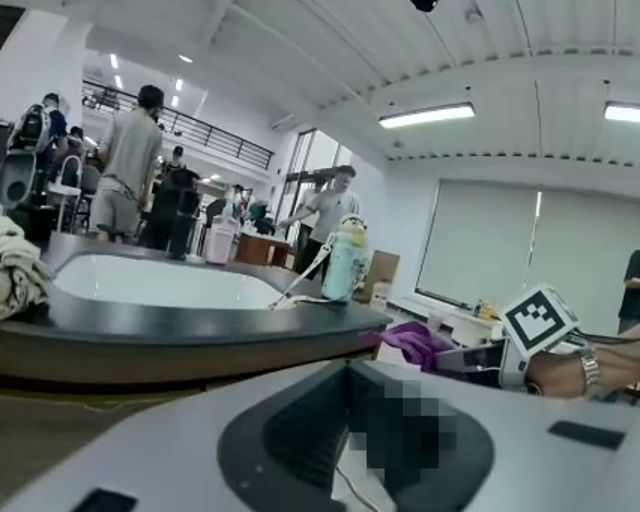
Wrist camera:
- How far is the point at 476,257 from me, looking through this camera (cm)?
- 316.7 centimeters
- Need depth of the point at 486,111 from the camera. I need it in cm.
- 201.7 centimeters
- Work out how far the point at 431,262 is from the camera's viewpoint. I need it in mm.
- 3732 millimeters
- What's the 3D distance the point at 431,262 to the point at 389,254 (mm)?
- 806 millimeters
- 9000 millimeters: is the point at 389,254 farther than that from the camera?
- no
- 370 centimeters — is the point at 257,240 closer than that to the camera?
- yes
